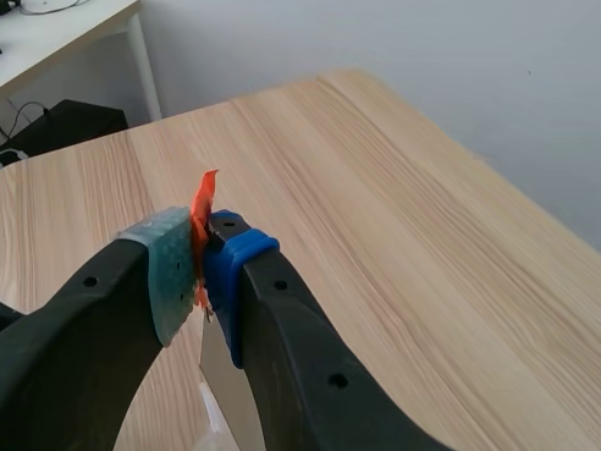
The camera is 39.2 centimeters above the table.
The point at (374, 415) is 33.1 centimeters above the table.
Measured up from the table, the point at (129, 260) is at 32.1 centimeters.
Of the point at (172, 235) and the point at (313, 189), the point at (172, 235) is higher.
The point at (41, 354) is 33.3 centimeters above the table.
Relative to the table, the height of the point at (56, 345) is 33.1 centimeters.
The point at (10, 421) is 33.3 centimeters above the table.
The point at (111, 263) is 32.2 centimeters above the table.
